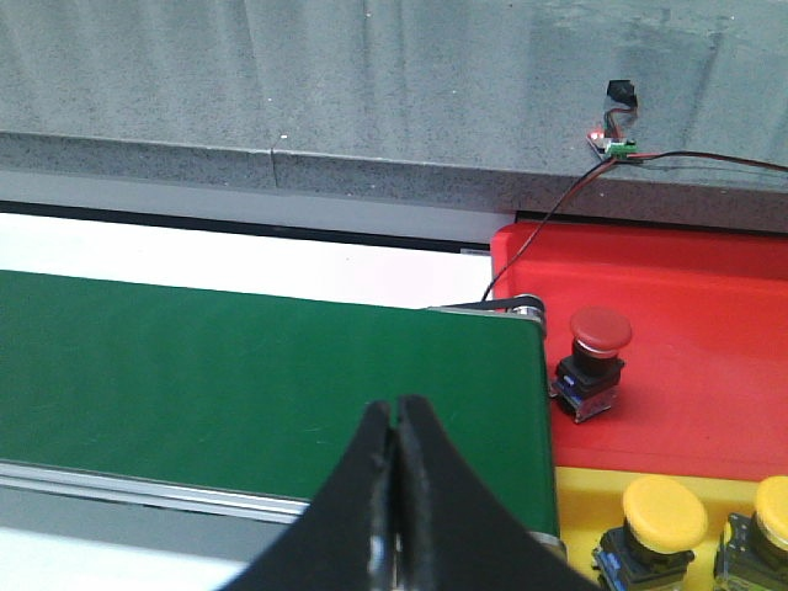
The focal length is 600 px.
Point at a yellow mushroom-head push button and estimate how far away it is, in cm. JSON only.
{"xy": [666, 516], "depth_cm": 28.2}
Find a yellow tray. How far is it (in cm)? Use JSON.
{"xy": [589, 493], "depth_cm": 34.8}
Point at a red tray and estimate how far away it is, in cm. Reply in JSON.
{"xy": [702, 406], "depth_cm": 42.9}
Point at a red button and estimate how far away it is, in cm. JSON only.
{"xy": [600, 329], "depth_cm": 38.3}
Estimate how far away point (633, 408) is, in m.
0.428
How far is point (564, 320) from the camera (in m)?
0.498
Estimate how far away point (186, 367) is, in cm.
36.6
